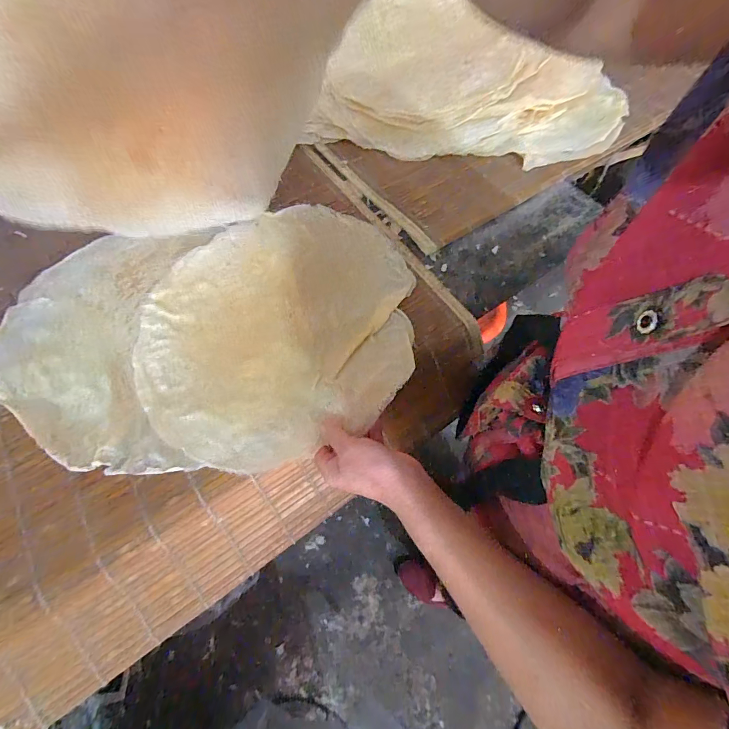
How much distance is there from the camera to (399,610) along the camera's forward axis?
0.994 m

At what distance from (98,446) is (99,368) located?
4.06 inches

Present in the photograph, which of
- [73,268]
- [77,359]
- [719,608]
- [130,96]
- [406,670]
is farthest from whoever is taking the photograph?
[406,670]

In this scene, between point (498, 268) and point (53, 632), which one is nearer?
point (53, 632)

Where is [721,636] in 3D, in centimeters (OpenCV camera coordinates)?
(11.5, 8.8, 12.0)

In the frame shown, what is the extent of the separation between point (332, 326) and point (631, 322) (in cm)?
32.9

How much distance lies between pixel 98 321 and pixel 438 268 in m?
0.443

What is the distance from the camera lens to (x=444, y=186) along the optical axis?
0.570m

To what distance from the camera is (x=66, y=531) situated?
35.6 cm

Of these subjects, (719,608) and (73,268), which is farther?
(73,268)

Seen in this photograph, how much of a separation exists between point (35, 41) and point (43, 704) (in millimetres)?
528

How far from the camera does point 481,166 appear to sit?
59.1cm

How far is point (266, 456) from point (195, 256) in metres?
0.300

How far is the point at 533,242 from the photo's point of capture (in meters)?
0.534

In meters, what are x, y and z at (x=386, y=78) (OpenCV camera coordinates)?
(0.039, -0.499, 0.648)

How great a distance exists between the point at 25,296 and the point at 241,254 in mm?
270

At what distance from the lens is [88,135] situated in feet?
1.089

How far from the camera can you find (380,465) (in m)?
0.314

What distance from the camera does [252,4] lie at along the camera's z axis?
0.276 meters

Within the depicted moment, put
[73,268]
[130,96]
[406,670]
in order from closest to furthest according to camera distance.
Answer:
[130,96], [73,268], [406,670]

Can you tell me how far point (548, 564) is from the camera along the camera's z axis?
26.9 cm

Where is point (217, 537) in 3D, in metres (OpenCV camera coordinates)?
(-0.152, 0.179, 0.384)
